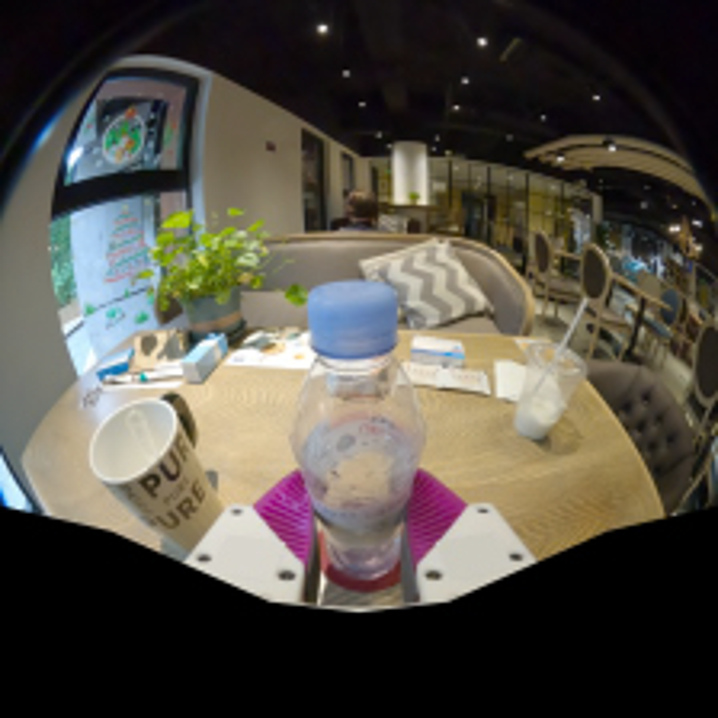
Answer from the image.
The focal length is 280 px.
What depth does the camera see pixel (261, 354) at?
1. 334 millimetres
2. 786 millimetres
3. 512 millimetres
3
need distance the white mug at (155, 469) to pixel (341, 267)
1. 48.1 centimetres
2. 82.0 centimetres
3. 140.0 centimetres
3
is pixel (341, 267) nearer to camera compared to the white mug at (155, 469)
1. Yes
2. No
2
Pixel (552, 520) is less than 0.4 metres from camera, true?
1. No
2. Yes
2
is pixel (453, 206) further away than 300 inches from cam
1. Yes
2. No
2
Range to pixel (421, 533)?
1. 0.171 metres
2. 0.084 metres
2
